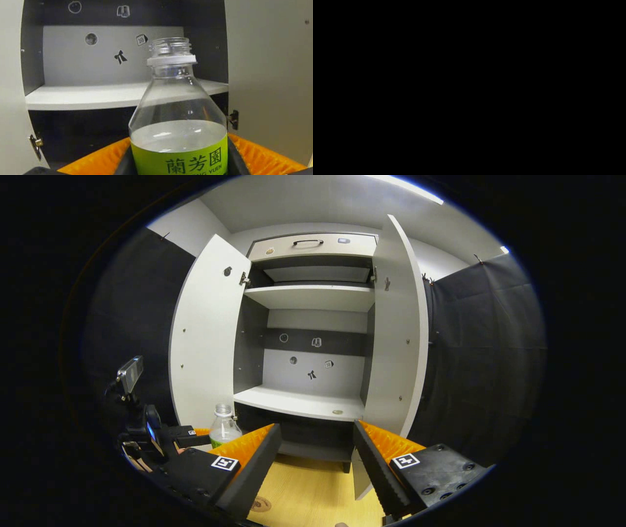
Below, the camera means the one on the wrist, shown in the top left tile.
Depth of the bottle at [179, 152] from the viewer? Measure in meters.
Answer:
0.105
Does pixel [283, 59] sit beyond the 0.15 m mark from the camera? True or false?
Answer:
True.
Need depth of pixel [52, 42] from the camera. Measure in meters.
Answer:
0.549
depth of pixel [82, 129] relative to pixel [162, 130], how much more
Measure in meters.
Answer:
0.514
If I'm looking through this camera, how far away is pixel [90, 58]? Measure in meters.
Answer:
0.605
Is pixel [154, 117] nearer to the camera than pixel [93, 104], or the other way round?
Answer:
pixel [154, 117]
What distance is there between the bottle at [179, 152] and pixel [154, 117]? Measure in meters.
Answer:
0.029
